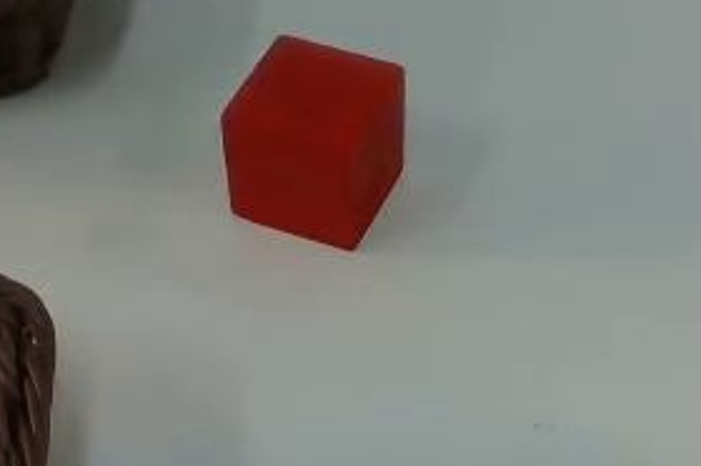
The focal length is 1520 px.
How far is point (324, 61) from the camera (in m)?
0.534
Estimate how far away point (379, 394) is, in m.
0.497
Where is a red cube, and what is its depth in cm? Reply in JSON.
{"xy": [314, 129], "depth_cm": 51.2}
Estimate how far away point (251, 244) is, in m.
0.546
